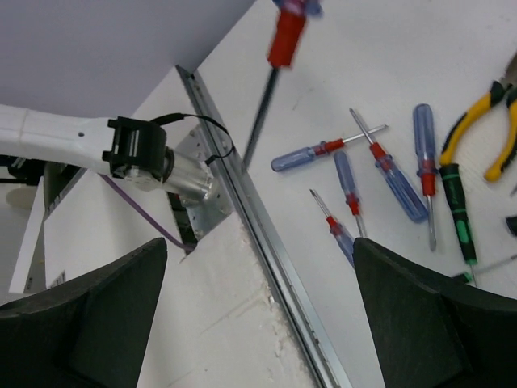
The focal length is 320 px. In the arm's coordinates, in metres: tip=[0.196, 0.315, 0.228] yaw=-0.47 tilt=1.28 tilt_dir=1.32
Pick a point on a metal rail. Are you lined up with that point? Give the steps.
Metal rail: pixel (266, 242)
Spot straight below the gripper: (392, 283)
Gap right in the picture ≈ -0.158 m
Gap up in the picture ≈ 0.064 m
Picture right, in the arm's axes = (cos(yaw), sin(yaw)) = (cos(-0.47), sin(-0.47)) = (0.892, -0.453)
Picture up, in the arm's axes = (-sin(yaw), cos(yaw)) = (0.453, 0.892)
Move = gap right · picture right + gap up · picture up = -0.158 · (0.892, -0.453) + 0.064 · (0.453, 0.892) = (-0.112, 0.129) m
Target = tip + move = (0.196, 0.315) + (-0.112, 0.129) = (0.084, 0.444) m
Distance to move = √((-0.112)² + 0.129²) = 0.171 m
Lined up (within 0.02 m)? 0.171 ≥ 0.02, so no
